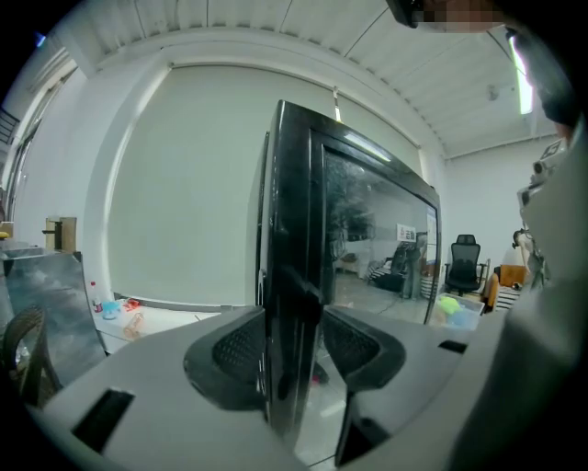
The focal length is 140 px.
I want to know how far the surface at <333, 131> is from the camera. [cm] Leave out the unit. 10.4
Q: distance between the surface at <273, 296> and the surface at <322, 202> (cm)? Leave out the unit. 7.6
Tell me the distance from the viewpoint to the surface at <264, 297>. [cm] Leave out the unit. 9.2
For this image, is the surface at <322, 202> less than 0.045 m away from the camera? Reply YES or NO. NO
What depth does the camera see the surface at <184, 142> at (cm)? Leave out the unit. 69.7
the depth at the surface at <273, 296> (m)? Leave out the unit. 0.090
